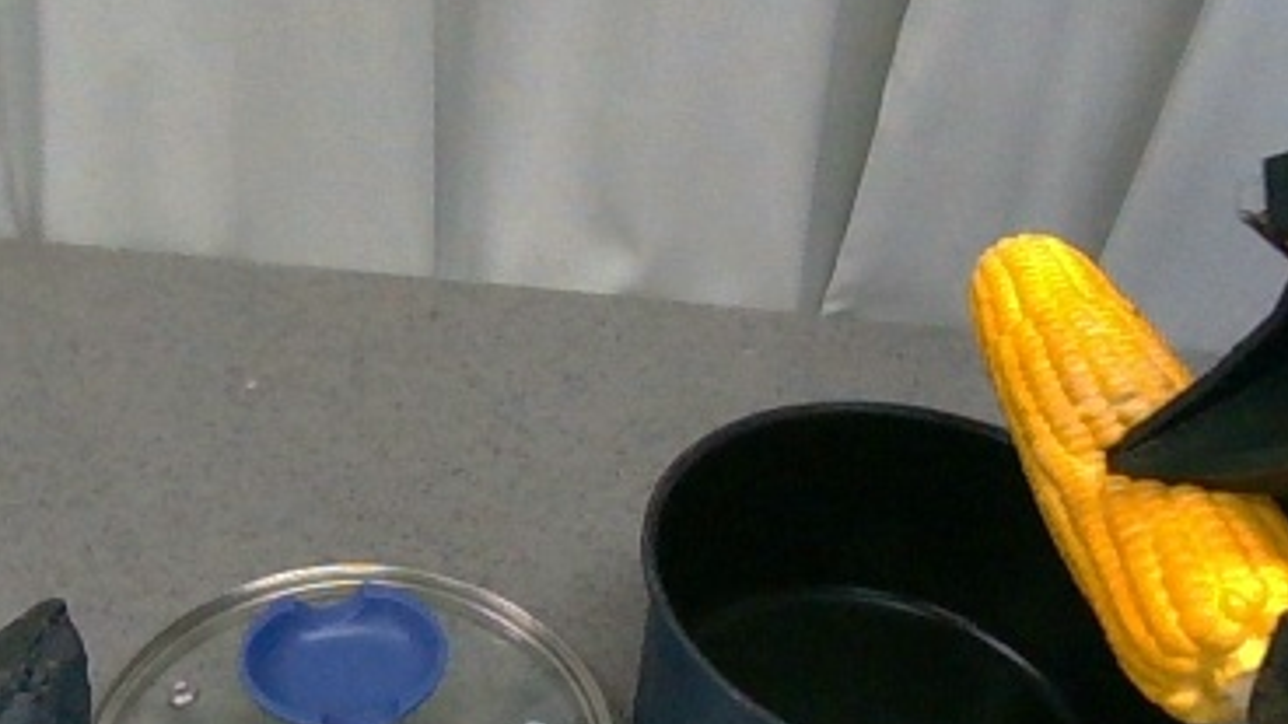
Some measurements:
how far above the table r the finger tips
28.5 centimeters
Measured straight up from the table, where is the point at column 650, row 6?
15.2 centimeters
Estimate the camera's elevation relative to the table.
35.7 centimeters
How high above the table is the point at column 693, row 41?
14.1 centimeters
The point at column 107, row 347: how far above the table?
0.0 centimeters
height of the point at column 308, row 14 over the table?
13.7 centimeters
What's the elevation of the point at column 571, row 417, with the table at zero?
0.0 centimeters
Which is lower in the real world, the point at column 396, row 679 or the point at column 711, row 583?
the point at column 711, row 583
